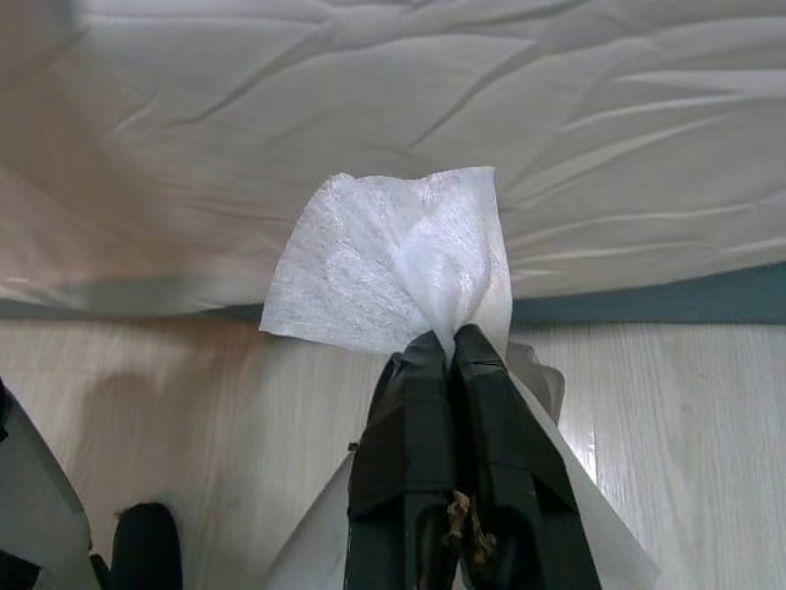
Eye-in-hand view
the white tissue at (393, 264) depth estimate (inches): 4
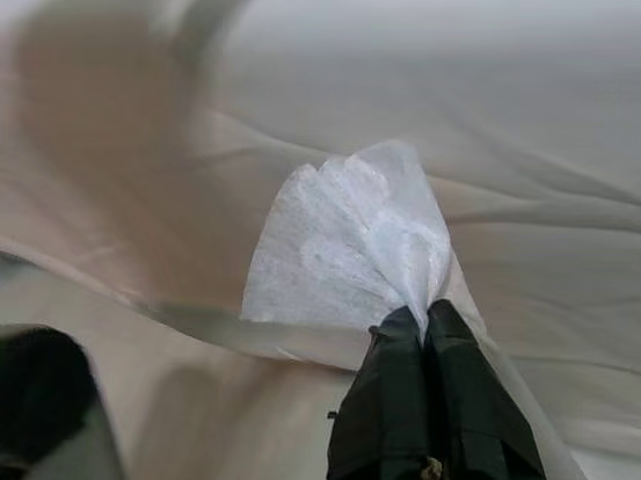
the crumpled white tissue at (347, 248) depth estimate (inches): 5
